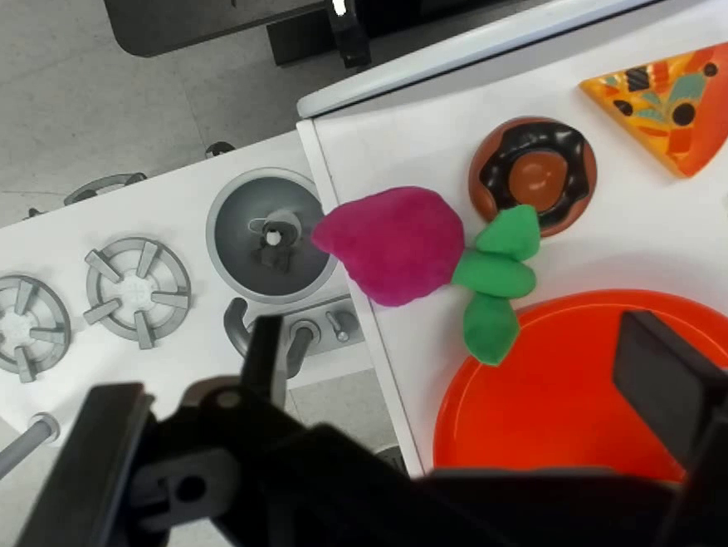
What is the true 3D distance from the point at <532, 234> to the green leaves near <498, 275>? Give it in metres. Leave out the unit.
0.027
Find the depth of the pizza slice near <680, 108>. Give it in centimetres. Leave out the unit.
28.9
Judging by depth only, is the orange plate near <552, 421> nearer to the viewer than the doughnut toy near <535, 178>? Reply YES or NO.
NO
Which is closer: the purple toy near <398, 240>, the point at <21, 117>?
purple toy near <398, 240>
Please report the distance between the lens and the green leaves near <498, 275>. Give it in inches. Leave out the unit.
12.0
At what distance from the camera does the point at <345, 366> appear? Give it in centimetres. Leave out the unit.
74.3
